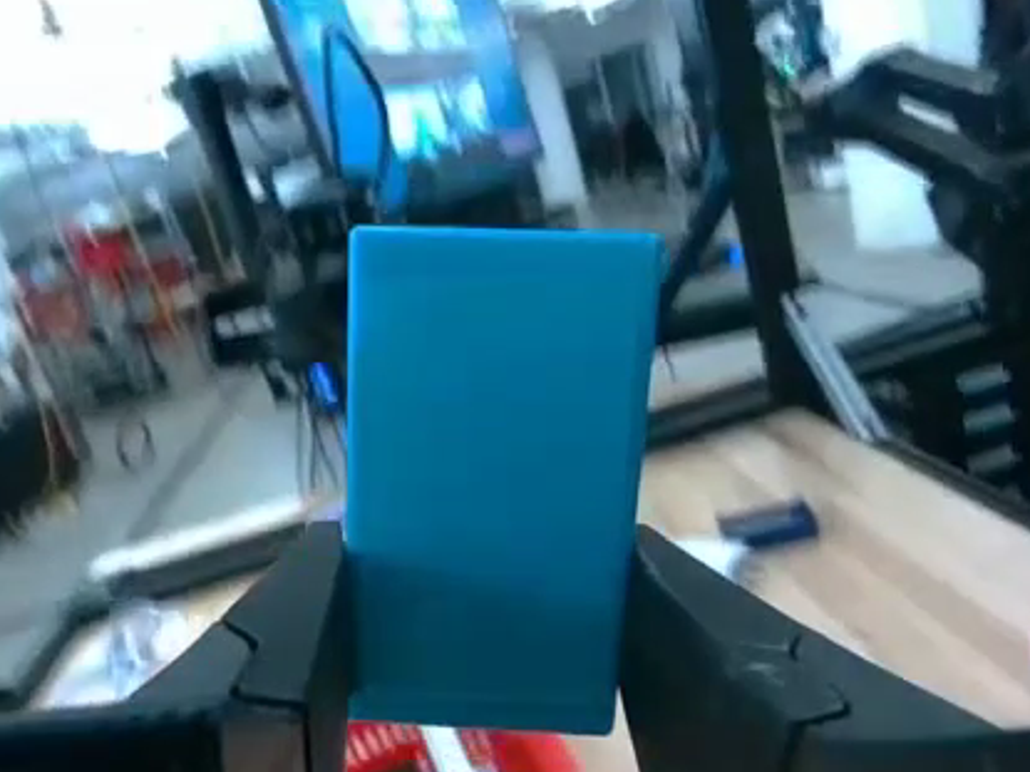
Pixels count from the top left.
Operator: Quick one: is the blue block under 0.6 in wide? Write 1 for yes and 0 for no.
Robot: 0
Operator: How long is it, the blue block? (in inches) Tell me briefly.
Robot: 2.2 in, roughly.
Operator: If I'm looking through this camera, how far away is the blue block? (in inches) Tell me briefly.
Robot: Roughly 3.4 in from the viewpoint.
